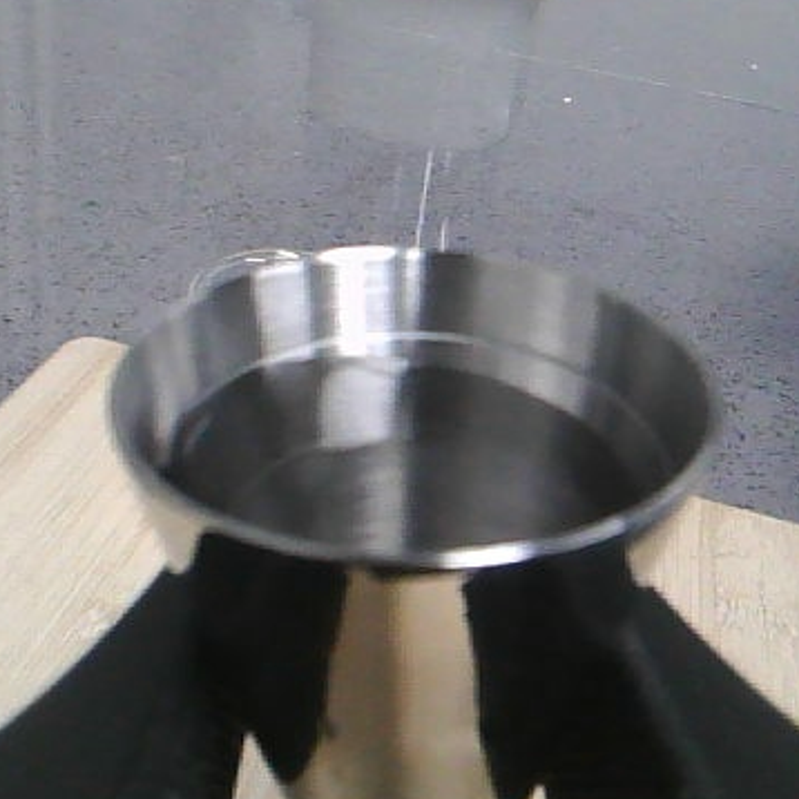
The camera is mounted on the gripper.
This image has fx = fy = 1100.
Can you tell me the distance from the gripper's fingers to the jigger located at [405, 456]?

1.7 centimeters

